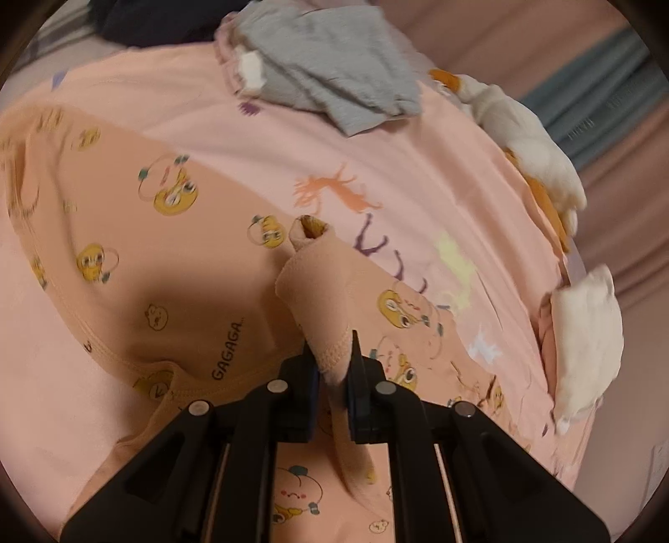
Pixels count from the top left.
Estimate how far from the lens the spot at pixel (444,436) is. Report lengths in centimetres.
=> Approx. 6.2 centimeters.
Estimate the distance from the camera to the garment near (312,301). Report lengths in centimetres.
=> Approx. 9.1 centimeters.
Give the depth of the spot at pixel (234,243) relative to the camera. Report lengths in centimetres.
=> Approx. 13.9 centimeters.
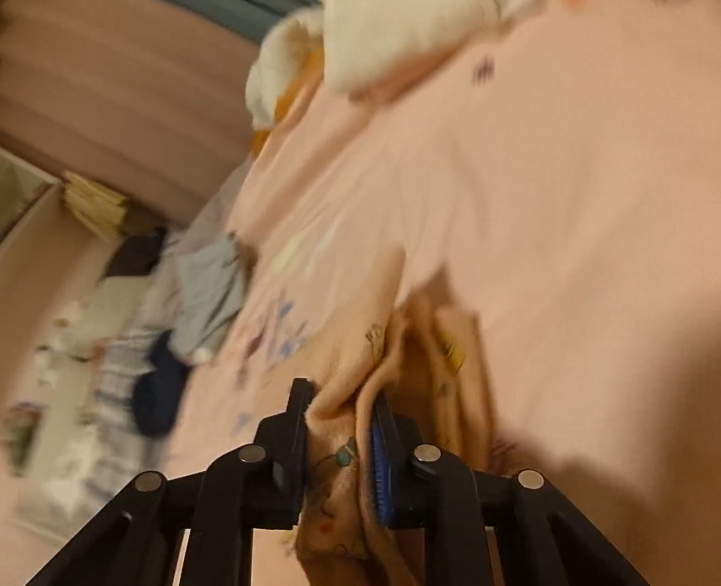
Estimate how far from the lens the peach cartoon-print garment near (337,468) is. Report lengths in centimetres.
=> Approx. 8.9 centimeters.
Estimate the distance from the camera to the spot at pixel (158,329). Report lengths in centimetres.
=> Approx. 91.7 centimeters.
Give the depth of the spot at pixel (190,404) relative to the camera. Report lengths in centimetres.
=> Approx. 63.1 centimeters.
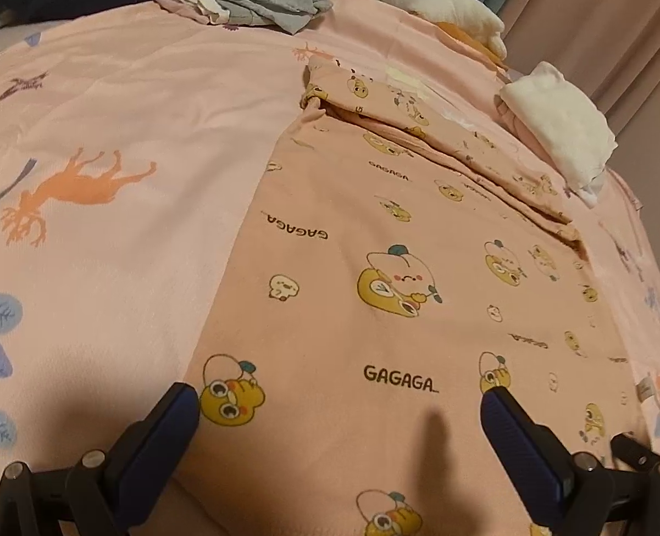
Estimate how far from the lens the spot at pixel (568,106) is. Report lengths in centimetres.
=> Approx. 51.3 centimeters.
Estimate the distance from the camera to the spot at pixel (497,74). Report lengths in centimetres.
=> Approx. 58.8 centimeters.
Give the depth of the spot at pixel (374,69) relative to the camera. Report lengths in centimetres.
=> Approx. 43.4 centimeters.
